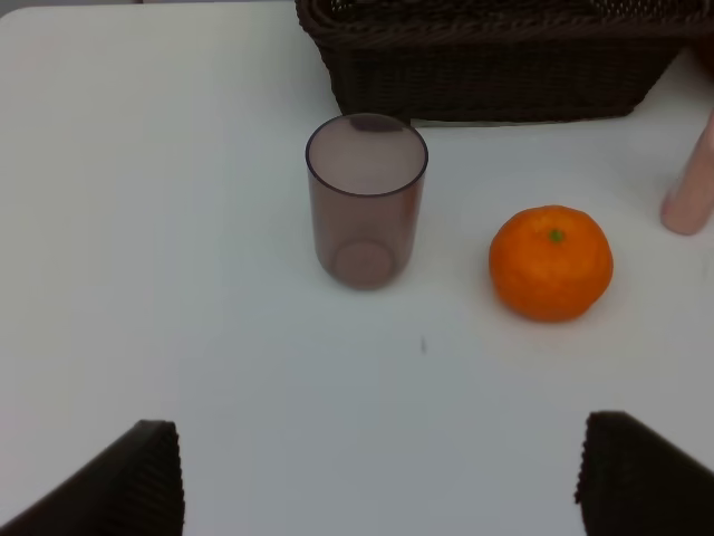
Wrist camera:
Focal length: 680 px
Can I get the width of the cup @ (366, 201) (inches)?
2.5 inches.
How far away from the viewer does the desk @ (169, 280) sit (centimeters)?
44.4 centimeters.
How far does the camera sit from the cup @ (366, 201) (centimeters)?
36.8 centimeters.
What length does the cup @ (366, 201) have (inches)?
4.4 inches.
